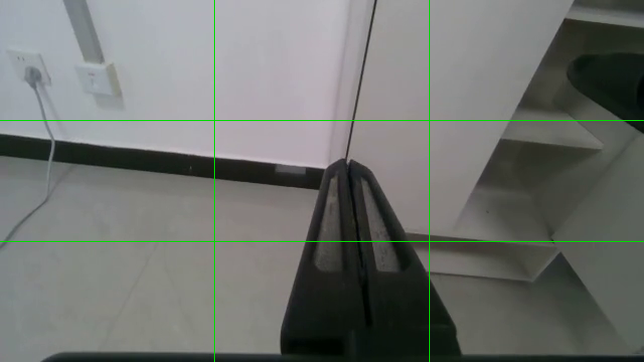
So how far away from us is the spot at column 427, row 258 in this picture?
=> 0.652 meters
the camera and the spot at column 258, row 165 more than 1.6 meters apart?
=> nope
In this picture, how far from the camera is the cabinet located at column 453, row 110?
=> 0.415 meters
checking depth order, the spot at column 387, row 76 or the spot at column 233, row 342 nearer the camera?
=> the spot at column 387, row 76
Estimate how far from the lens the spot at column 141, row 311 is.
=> 0.518 meters
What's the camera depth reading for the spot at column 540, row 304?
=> 0.628 meters
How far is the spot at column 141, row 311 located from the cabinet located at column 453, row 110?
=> 0.555 meters
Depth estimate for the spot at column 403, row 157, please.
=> 0.459 meters
